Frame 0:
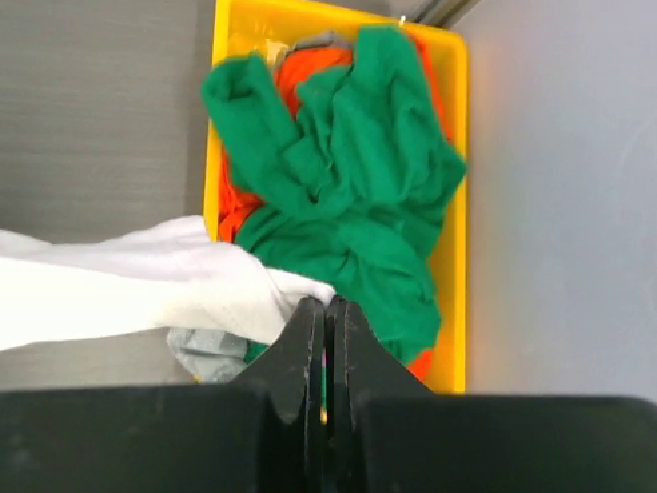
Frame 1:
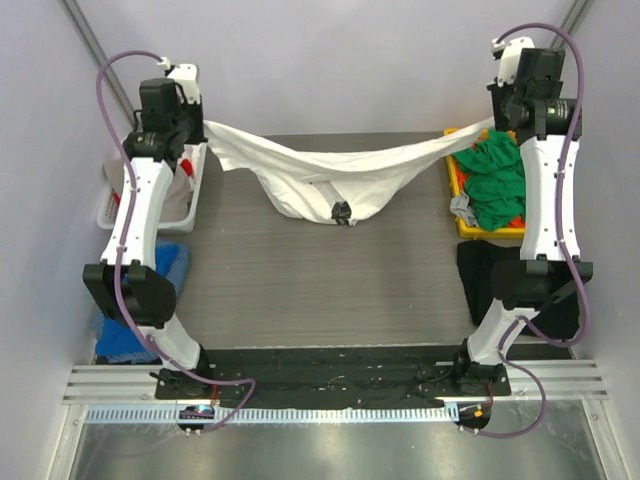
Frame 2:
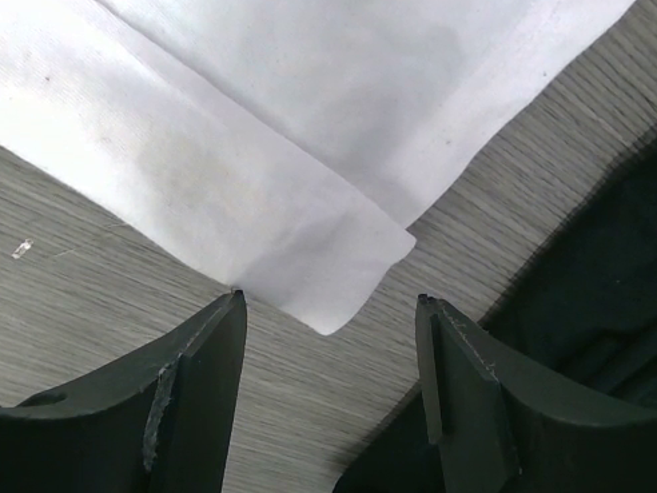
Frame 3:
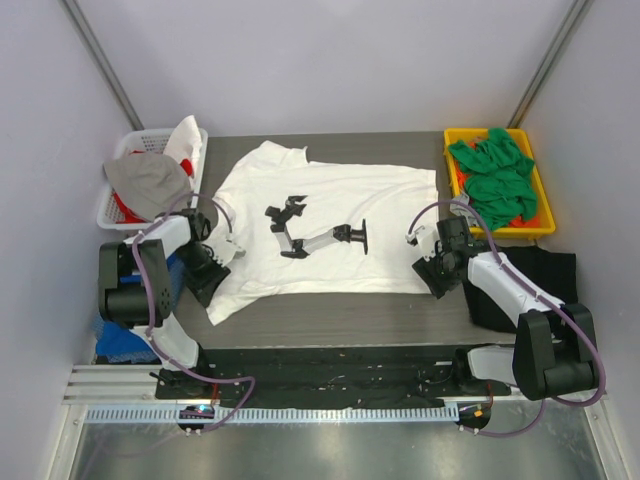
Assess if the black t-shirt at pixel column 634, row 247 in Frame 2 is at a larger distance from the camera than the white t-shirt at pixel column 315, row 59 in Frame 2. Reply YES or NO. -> YES
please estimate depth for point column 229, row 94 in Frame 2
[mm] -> The estimated depth of point column 229, row 94 in Frame 2 from the camera is 136 millimeters.
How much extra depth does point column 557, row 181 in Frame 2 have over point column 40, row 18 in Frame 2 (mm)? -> The extra depth of point column 557, row 181 in Frame 2 over point column 40, row 18 in Frame 2 is 42 millimeters.
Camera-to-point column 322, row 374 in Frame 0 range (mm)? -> From the lens, point column 322, row 374 in Frame 0 is about 90 millimeters away.
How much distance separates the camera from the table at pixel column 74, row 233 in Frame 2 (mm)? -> Looking through the camera, the table at pixel column 74, row 233 in Frame 2 is about 154 millimeters away.
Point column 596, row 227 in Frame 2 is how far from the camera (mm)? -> The range from the camera to point column 596, row 227 in Frame 2 is 162 millimeters.
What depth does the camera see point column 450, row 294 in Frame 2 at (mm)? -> The depth of point column 450, row 294 in Frame 2 is 182 millimeters.
